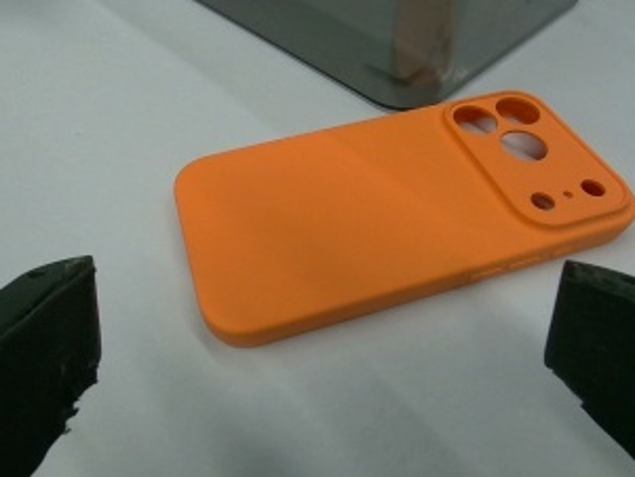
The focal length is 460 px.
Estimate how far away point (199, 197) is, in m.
0.160
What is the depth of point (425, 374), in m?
0.133
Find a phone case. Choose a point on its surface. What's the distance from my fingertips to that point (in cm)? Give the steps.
Where the fingertips would meet: pixel (311, 262), depth ≈ 11.2 cm
Phone case: pixel (399, 222), depth ≈ 15.0 cm
Ahead = object depth − fingertip depth = 15.0 − 11.2 = 3.8 cm
Right of the fingertips ≈ 3.2 cm
Down from the fingertips ≈ -1.1 cm
Distance = √(ahead² + right² + down²) = √(3.8² + 3.2² + (-1.1)²) = 5.1 cm
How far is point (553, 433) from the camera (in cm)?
12.2
